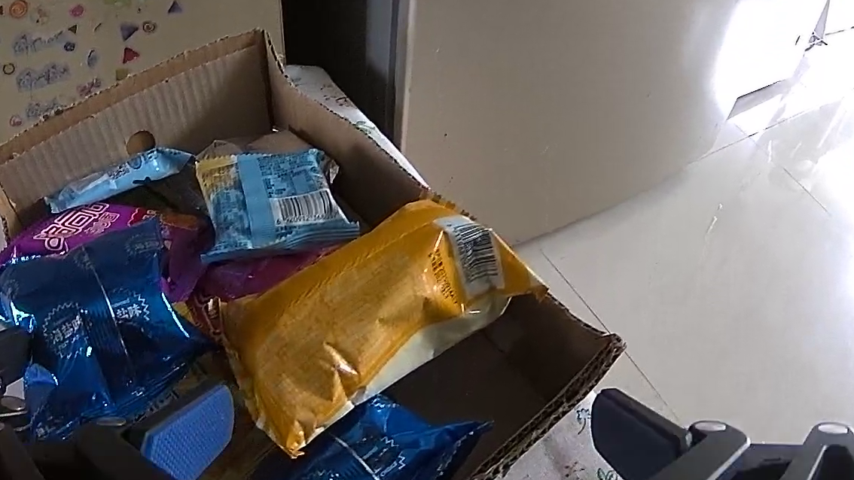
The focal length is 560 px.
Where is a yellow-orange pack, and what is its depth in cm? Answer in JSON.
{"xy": [370, 311], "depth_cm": 19.6}
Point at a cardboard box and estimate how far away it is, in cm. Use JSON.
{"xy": [204, 85], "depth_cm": 32.7}
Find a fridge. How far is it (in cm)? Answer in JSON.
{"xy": [581, 10], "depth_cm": 44.8}
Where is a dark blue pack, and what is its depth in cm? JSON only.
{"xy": [355, 476], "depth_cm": 17.4}
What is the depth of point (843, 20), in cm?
137.7
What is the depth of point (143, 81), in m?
0.299
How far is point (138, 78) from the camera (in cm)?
29.6
